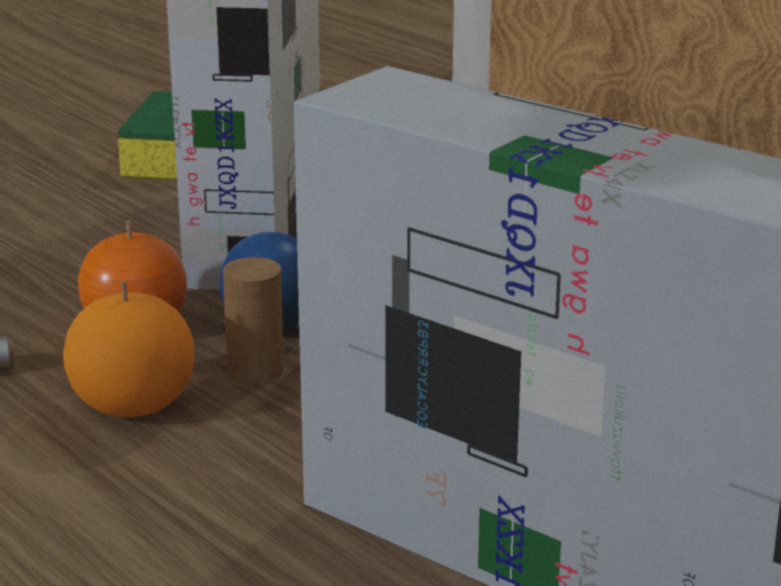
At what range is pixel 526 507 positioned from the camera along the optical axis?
2.183 ft

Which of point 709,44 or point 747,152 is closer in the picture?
point 747,152

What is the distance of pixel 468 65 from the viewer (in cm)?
129.5

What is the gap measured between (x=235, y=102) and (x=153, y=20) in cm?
61.8

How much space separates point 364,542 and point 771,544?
0.201 meters

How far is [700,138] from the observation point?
2.349 feet

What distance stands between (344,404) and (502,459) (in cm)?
8.4

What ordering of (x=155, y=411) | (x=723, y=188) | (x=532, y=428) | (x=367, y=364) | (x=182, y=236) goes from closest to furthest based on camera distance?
(x=723, y=188) < (x=532, y=428) < (x=367, y=364) < (x=155, y=411) < (x=182, y=236)

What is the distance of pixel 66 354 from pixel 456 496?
23.1 centimetres

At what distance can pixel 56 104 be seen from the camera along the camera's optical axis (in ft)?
4.201

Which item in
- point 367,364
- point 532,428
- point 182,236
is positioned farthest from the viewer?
point 182,236

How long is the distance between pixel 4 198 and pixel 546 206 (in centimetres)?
58.9

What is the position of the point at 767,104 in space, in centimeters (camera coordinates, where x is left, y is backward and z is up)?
(-15.9, -68.5, 7.9)

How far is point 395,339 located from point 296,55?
365mm

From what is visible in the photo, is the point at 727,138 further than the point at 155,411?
No

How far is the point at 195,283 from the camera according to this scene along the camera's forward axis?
0.965 m

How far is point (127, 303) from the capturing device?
81.0 cm

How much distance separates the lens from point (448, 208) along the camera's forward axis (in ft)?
2.091

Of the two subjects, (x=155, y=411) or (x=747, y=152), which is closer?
(x=747, y=152)

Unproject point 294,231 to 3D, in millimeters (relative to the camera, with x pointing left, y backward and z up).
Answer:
(61, -1021, 38)

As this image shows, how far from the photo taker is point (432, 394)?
677 mm

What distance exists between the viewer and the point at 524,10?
769 millimetres

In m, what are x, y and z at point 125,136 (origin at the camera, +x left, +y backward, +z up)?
(0.183, -1.121, 0.108)
